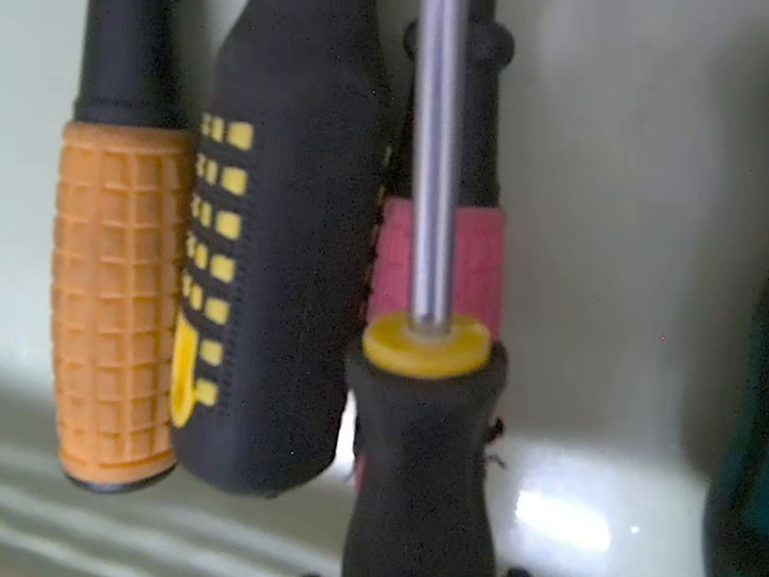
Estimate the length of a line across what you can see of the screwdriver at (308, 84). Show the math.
True span: about 2.6 cm
Edges: (214, 70), (389, 96)
Apparent span = sqrt((389 - 214)^2 + (96 - 70)^2) = 177 px
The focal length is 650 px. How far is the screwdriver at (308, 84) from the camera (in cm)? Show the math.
Depth = focal length * true span / apparent span = 650 * 2.6 / 177 = 9.5 cm
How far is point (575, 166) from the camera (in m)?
0.104
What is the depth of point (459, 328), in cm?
8.8
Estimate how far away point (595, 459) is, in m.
0.114
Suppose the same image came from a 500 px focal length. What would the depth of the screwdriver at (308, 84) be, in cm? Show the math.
Depth = focal length * true span / apparent span = 500 * 2.6 / 177 = 7.3 cm
